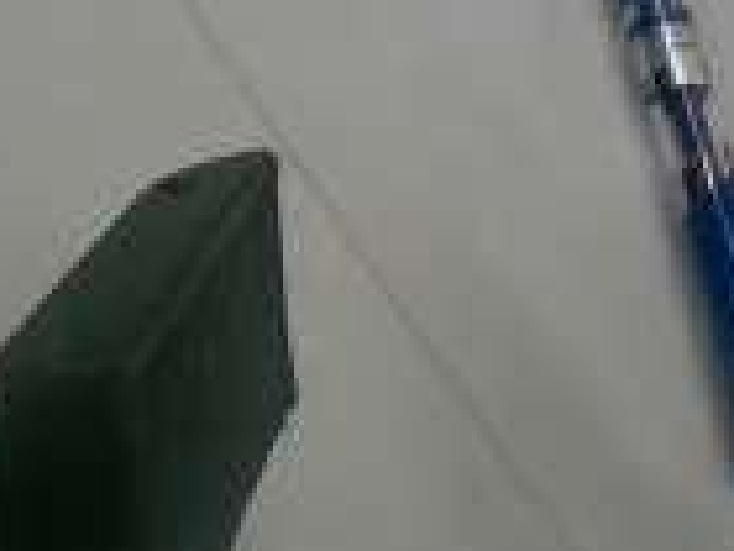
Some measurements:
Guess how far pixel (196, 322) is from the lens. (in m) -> The camera is 0.08 metres from pixel (196, 322).
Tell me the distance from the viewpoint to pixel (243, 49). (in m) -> 0.21 metres from the camera.
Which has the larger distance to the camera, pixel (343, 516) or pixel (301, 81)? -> Pixel (301, 81) is more distant.
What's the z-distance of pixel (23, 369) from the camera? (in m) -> I'd estimate 0.07 metres.
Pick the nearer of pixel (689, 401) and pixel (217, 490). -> Pixel (217, 490), I think.
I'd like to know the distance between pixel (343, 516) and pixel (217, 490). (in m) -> approx 0.09 metres
